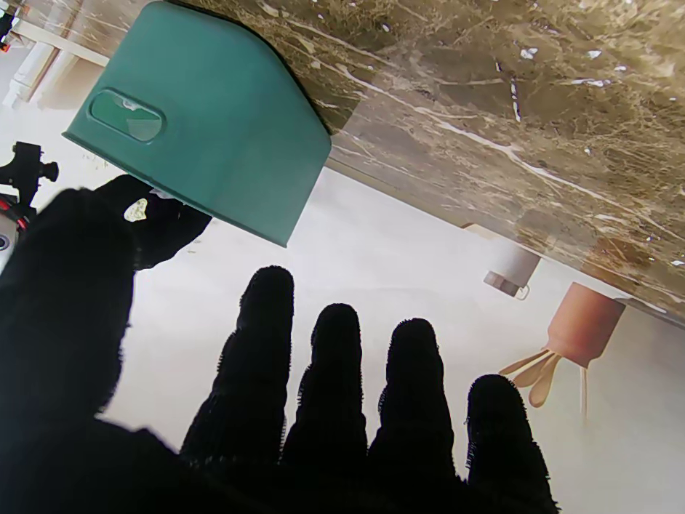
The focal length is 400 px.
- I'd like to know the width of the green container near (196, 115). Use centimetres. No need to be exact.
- Measured across, the green container near (196, 115) comes to 14 cm.
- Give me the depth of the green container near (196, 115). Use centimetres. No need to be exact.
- The camera is separated from the green container near (196, 115) by 31 cm.
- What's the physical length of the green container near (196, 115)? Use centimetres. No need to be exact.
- The estimate for the length of the green container near (196, 115) is 24 cm.
